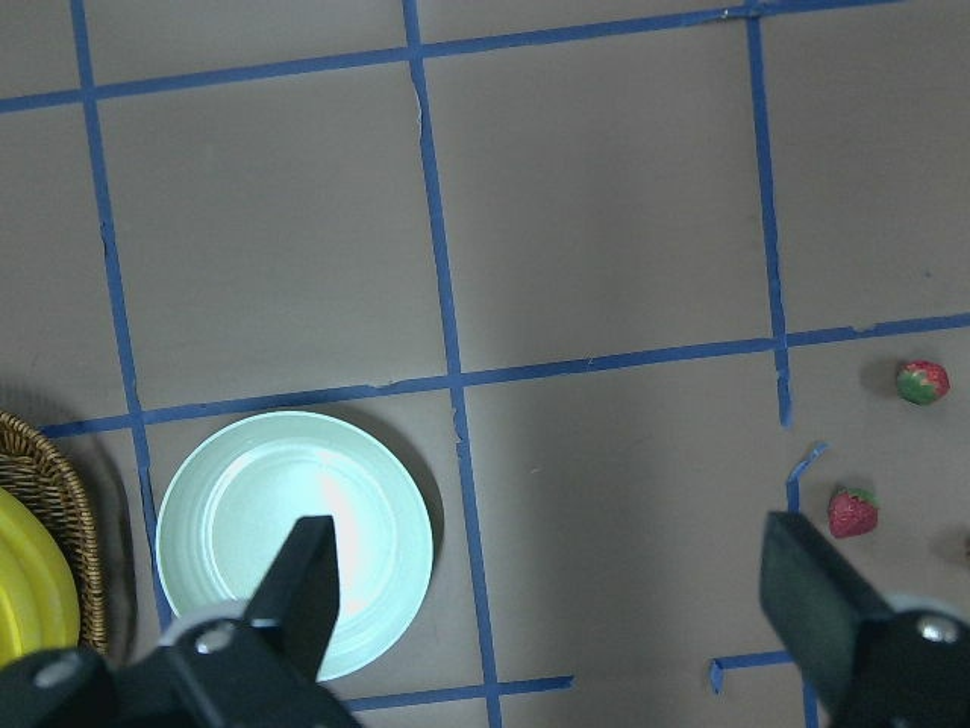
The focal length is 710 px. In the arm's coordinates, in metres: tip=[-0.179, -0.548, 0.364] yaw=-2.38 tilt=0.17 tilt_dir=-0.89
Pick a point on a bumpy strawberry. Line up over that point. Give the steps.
Bumpy strawberry: at (854, 508)
Spot straight below the gripper: (518, 396)
Error right in the image ≈ 0.235 m
Error up in the image ≈ -0.081 m
Image right, in the arm's axes = (cos(yaw), sin(yaw)) = (cos(-2.38), sin(-2.38)) = (-0.724, -0.690)
Image up, in the arm's axes = (-sin(yaw), cos(yaw)) = (0.690, -0.724)
Move = error right × image right + error up × image up = 0.235 × (-0.724, -0.690) + (-0.081) × (0.690, -0.724) = (-0.226, -0.104) m
Goal = tip + move = (-0.179, -0.548) + (-0.226, -0.104) = (-0.405, -0.652) m
Distance to move = √((-0.226)² + (-0.104)²) = 0.249 m
Lined up to begin with (within 0.02 m)? 0.249 ≥ 0.02, so no
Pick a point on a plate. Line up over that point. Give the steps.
Plate: at (275, 469)
Spot straight below the gripper: (518, 396)
Error right in the image ≈ -0.179 m
Error up in the image ≈ -0.050 m
Image right, in the arm's axes = (cos(yaw), sin(yaw)) = (cos(-2.38), sin(-2.38)) = (-0.724, -0.690)
Image up, in the arm's axes = (-sin(yaw), cos(yaw)) = (0.690, -0.724)
Move = error right × image right + error up × image up = -0.179 × (-0.724, -0.690) + (-0.050) × (0.690, -0.724) = (0.095, 0.160) m
Goal = tip + move = (-0.179, -0.548) + (0.095, 0.160) = (-0.084, -0.388) m
Distance to move = √(0.095² + 0.160²) = 0.186 m
Lined up to begin with (within 0.02 m)? 0.186 ≥ 0.02, so no
